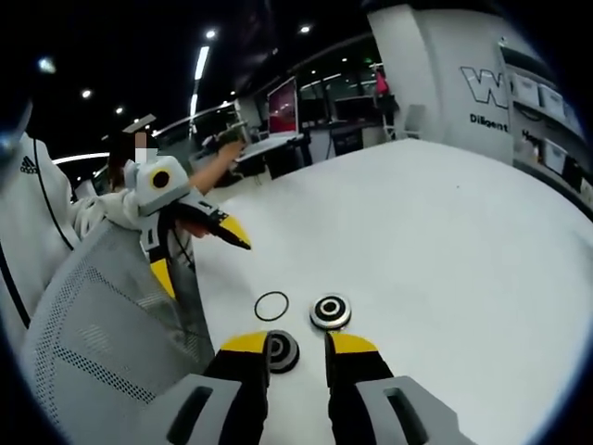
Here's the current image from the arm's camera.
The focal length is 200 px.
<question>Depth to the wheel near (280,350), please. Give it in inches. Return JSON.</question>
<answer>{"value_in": 6.1}</answer>
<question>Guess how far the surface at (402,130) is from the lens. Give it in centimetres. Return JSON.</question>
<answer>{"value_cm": 189.7}</answer>
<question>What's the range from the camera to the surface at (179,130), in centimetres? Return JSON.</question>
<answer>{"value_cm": 332.7}</answer>
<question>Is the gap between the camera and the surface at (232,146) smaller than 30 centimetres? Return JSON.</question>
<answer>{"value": false}</answer>
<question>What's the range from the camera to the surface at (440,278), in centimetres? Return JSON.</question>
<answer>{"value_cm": 19.5}</answer>
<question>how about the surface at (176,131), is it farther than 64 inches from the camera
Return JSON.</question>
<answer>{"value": true}</answer>
